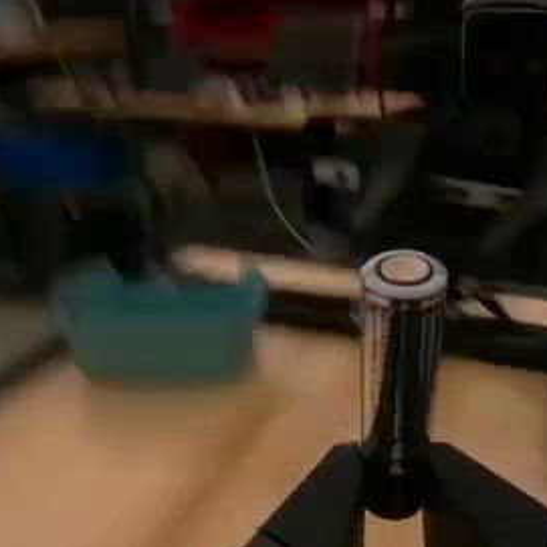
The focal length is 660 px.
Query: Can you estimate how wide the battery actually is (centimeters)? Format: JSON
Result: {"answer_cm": 1.1}
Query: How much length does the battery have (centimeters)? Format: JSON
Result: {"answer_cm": 4.2}
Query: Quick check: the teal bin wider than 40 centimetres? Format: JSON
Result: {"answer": false}
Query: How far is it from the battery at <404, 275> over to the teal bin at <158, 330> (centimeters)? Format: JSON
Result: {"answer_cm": 56.2}
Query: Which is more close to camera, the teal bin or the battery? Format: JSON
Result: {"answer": "battery"}
